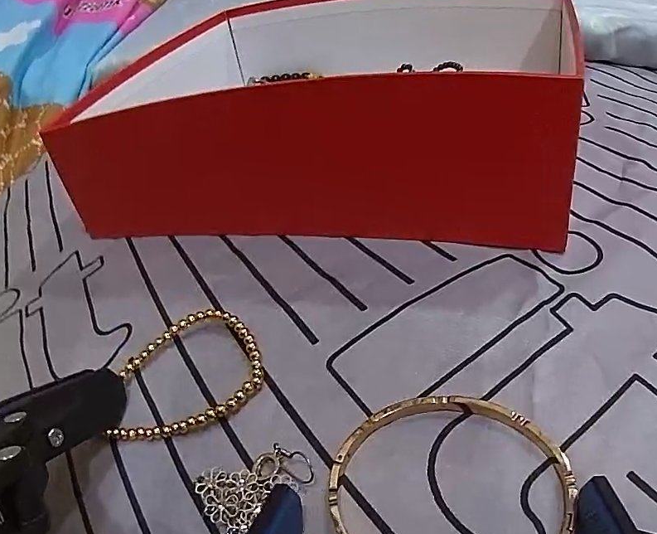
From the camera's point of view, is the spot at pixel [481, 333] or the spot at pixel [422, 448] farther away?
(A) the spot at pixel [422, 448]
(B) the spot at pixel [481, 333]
(B)
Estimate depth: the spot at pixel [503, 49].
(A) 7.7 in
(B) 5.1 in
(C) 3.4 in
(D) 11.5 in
(D)
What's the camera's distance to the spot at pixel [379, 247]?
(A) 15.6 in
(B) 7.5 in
(B)
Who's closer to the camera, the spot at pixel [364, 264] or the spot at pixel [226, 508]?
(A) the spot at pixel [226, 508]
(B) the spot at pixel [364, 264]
(A)
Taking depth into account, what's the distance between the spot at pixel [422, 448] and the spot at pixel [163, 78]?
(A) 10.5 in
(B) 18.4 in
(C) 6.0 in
(A)
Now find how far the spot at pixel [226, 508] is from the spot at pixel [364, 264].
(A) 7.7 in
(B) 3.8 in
(B)
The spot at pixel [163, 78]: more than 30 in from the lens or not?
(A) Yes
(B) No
(B)
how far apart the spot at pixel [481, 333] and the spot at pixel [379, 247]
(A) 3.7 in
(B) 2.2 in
(B)
